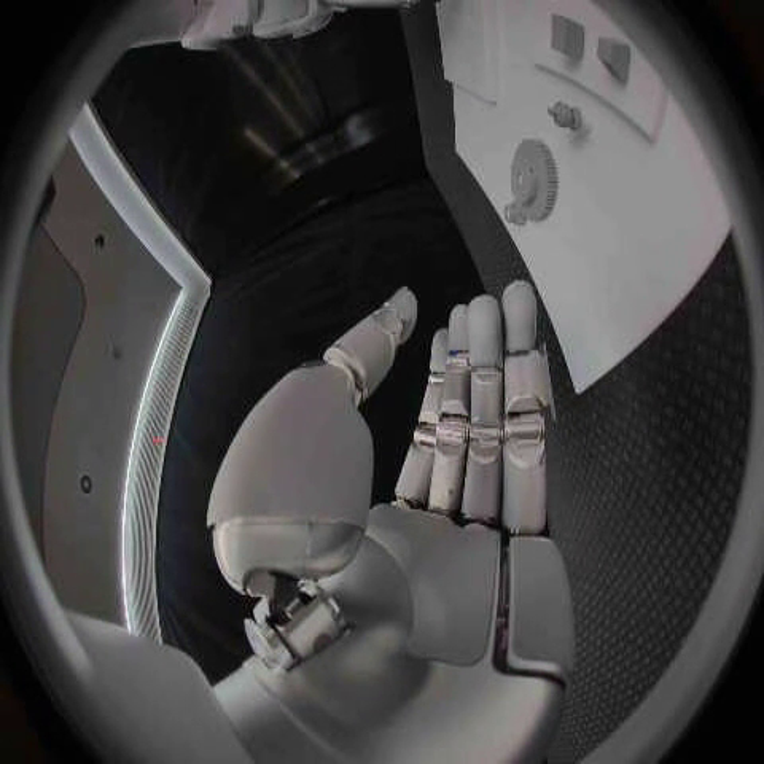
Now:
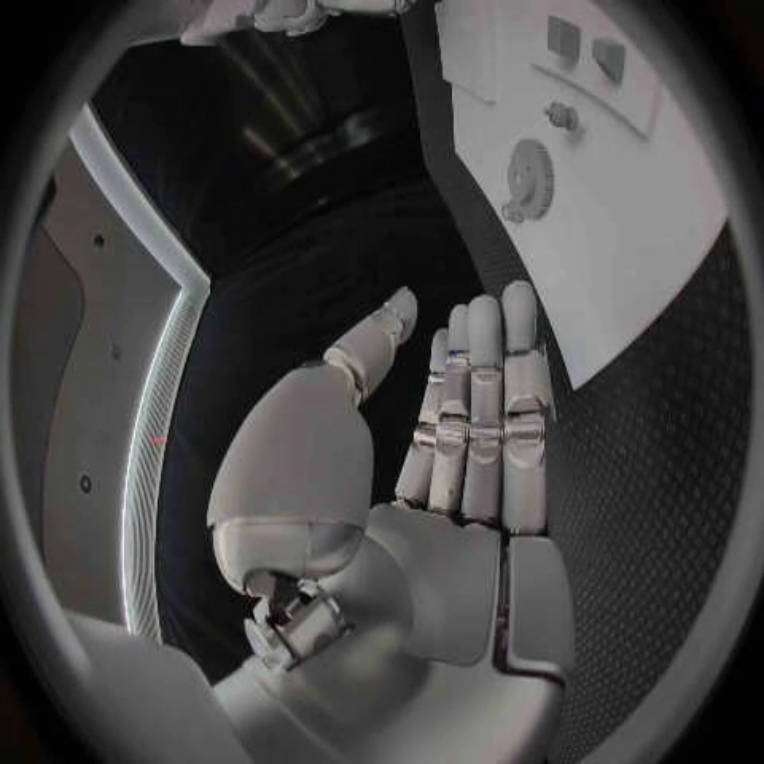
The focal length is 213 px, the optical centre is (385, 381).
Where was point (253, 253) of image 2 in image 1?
[254, 254]
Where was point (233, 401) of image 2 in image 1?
[233, 402]
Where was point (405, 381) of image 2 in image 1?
[405, 381]
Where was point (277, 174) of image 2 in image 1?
[278, 174]
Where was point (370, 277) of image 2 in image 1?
[370, 278]
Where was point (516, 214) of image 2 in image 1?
[518, 215]
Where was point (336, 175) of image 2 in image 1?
[337, 176]
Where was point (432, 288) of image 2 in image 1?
[432, 288]
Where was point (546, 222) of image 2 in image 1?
[549, 223]
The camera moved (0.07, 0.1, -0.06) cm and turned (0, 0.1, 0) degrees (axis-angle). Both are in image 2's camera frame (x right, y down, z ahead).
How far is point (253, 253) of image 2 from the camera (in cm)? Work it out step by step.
Same point in image 1: (254, 254)
Lens distortion: too large to triangulate
Estimated depth ≈ 131.5 cm
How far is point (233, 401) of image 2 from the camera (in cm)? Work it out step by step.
Same point in image 1: (233, 402)
Lens distortion: too large to triangulate
Estimated depth ≈ 93.7 cm
